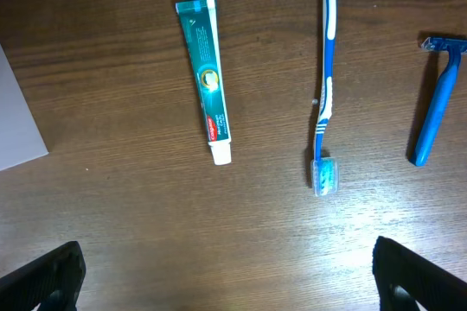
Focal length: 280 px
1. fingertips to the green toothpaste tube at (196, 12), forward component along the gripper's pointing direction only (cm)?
I'd say 20.0 centimetres.
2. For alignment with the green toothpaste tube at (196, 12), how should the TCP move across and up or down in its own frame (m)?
Move the gripper 0.020 metres left and 0.083 metres up.
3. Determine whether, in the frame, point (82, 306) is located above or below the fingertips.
Point (82, 306) appears below the fingertips in the frame.
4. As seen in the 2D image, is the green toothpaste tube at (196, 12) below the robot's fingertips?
No.
